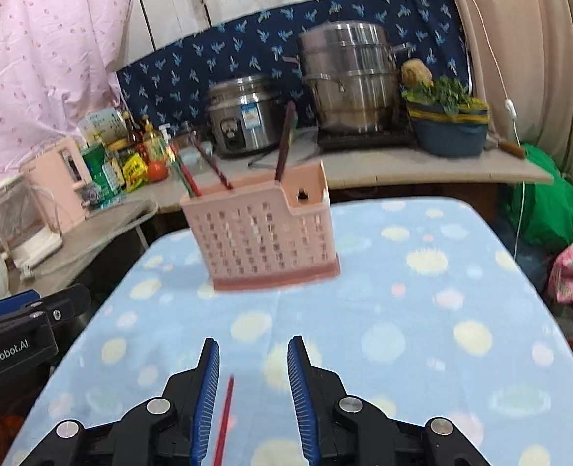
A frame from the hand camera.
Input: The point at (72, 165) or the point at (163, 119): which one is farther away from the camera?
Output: the point at (163, 119)
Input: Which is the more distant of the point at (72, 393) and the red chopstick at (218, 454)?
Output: the point at (72, 393)
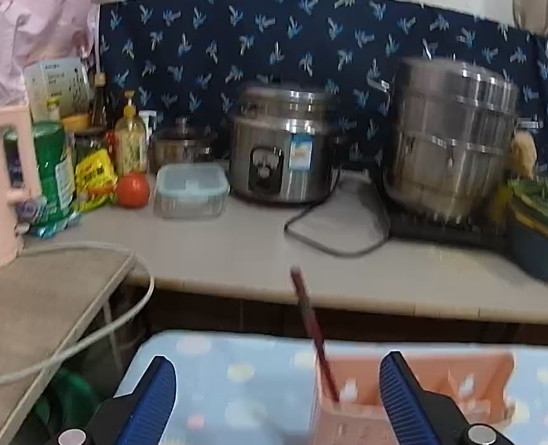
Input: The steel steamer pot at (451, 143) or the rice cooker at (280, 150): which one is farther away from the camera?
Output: the rice cooker
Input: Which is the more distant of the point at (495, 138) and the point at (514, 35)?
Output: the point at (514, 35)
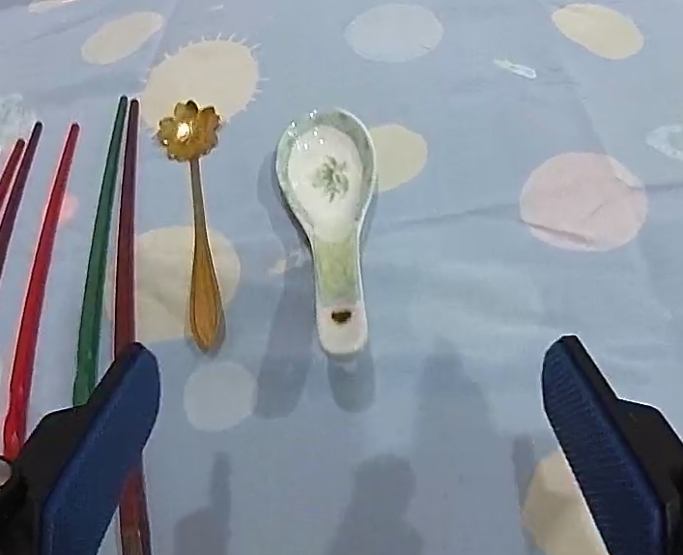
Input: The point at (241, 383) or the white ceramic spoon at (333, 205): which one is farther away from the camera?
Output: the white ceramic spoon at (333, 205)
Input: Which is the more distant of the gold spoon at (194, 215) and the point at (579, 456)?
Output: the gold spoon at (194, 215)
